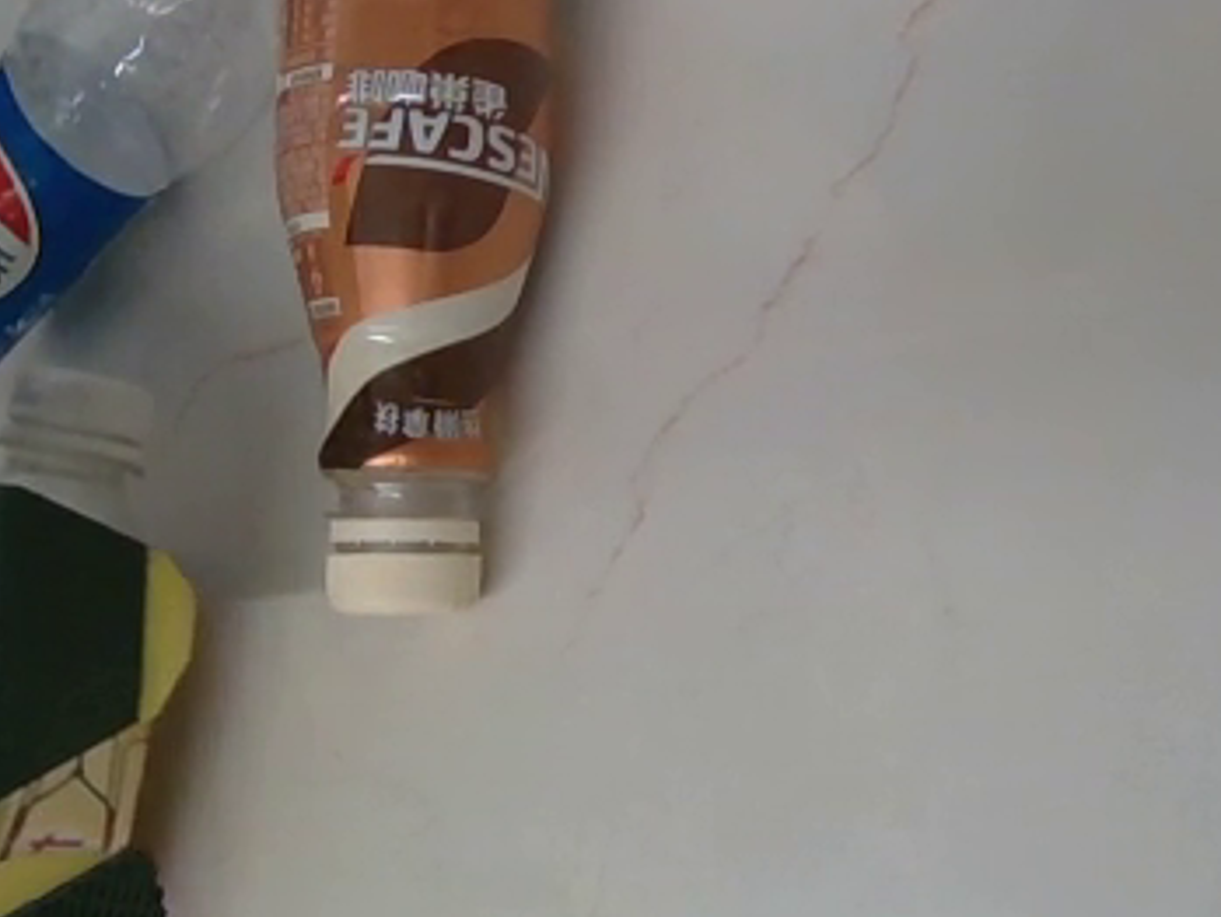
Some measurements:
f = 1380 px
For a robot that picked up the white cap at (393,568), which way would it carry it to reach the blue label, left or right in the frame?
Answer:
left
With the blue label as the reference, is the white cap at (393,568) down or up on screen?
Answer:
down
